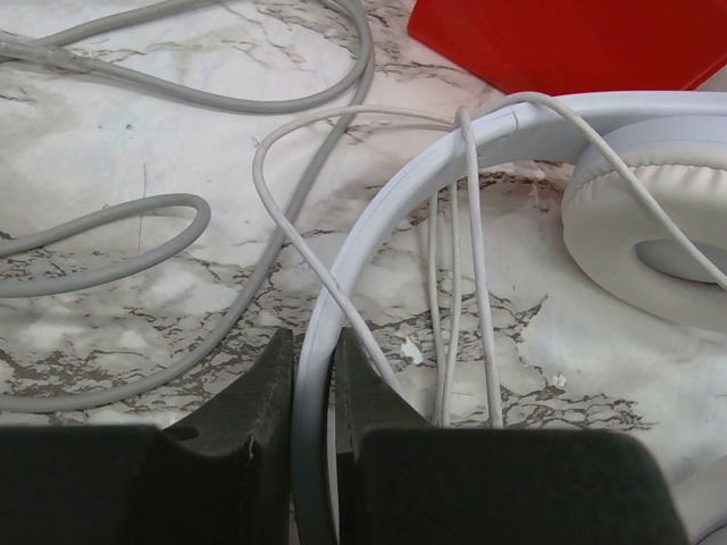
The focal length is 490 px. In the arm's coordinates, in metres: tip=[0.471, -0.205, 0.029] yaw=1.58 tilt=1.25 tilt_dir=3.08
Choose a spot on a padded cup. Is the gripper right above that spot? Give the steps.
Padded cup: pixel (695, 233)
Going straight down, the gripper lands at: (318, 340)
Gap right in the picture ≈ 0.096 m
Gap up in the picture ≈ 0.022 m
Picture right, in the arm's axes = (cos(yaw), sin(yaw)) = (cos(1.58), sin(1.58)) = (-0.009, 1.000)
Picture up, in the arm's axes = (-sin(yaw), cos(yaw)) = (-1.000, -0.009)
Move = gap right × picture right + gap up × picture up = 0.096 × (-0.009, 1.000) + 0.022 × (-1.000, -0.009) = (-0.023, 0.096) m
Target = tip + move = (0.471, -0.205) + (-0.023, 0.096) = (0.448, -0.109) m
Length of the move = √((-0.023)² + 0.096²) = 0.099 m
Lined up (within 0.02 m)? 0.099 ≥ 0.02, so no
